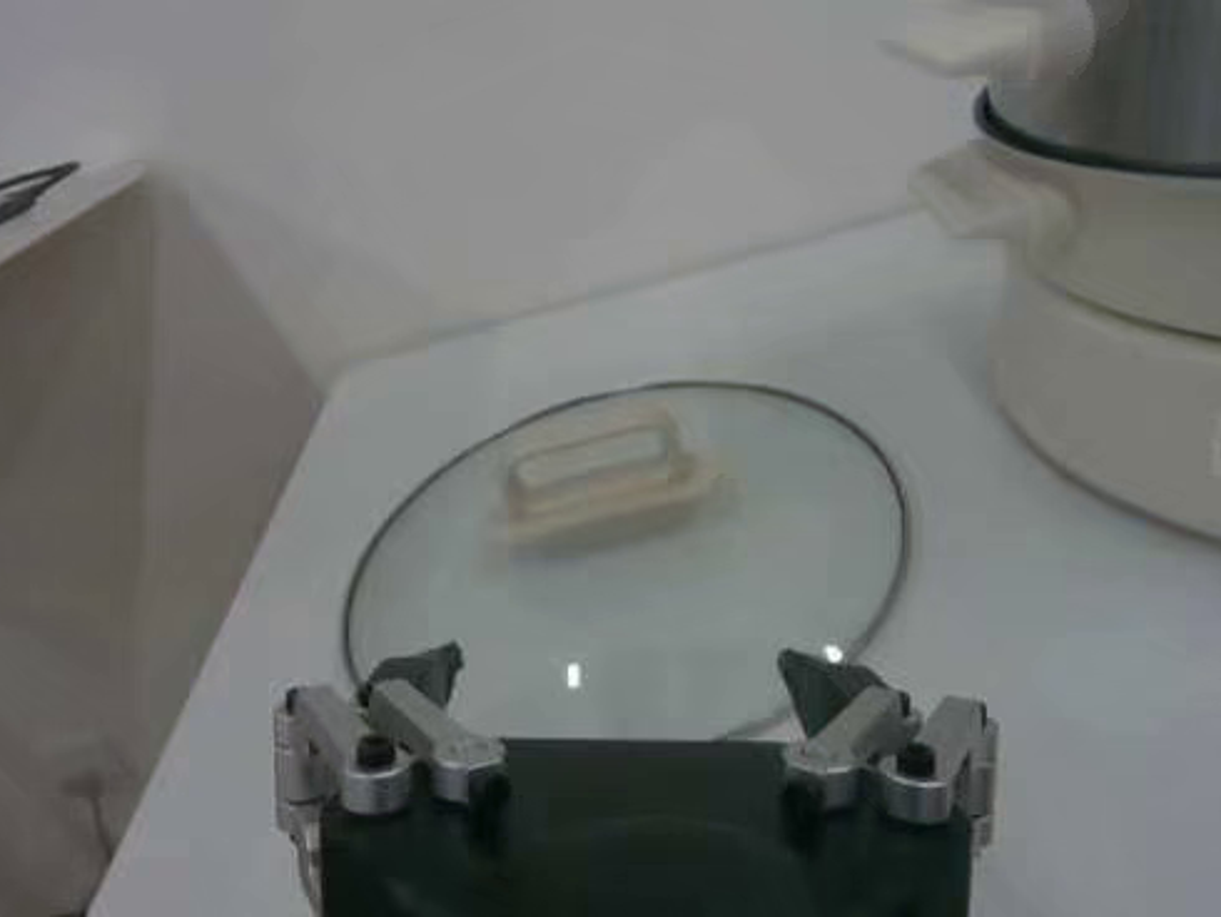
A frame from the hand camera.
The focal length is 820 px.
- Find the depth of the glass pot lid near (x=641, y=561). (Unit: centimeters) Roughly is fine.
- 40 centimetres
